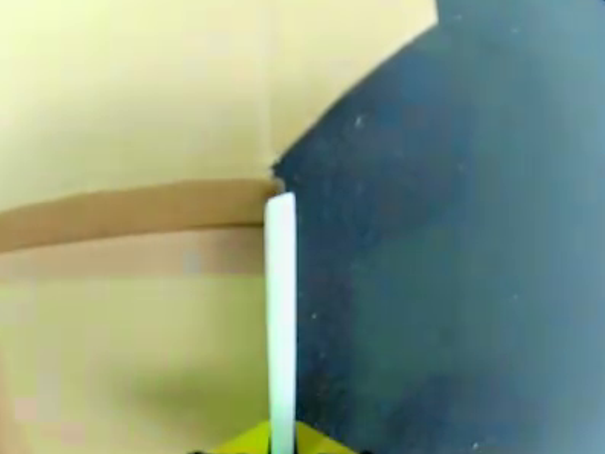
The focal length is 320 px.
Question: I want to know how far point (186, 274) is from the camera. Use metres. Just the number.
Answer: 0.099

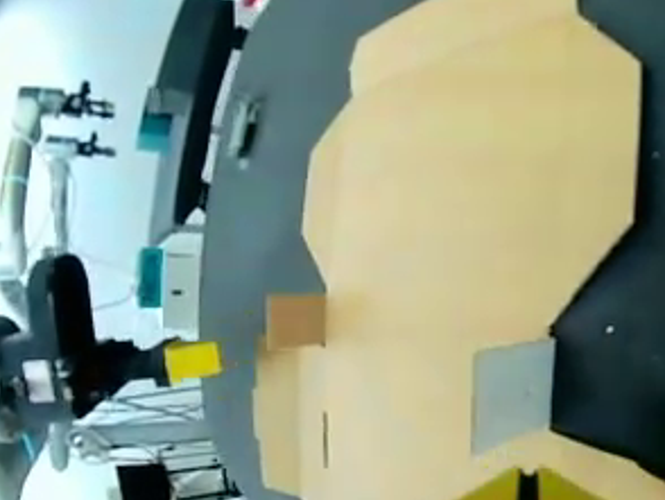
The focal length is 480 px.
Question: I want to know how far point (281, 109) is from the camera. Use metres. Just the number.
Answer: 0.494

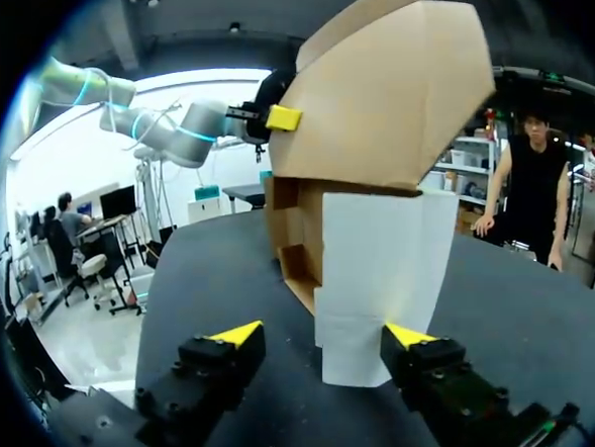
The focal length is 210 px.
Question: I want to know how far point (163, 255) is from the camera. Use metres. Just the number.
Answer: 0.403

